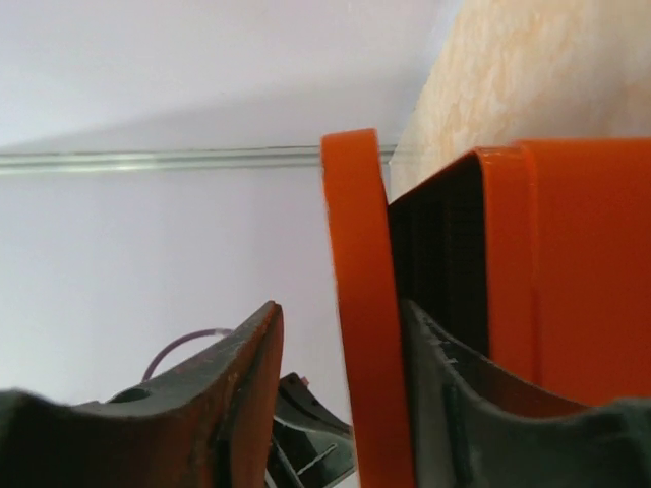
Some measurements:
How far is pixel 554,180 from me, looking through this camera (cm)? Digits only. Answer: 11.2
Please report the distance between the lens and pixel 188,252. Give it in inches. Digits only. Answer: 34.3
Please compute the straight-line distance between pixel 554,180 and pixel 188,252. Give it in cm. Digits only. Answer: 82.6
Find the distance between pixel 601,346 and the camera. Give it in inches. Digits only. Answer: 4.4
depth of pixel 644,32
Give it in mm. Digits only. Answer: 135
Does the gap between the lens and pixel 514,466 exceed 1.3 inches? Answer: Yes.
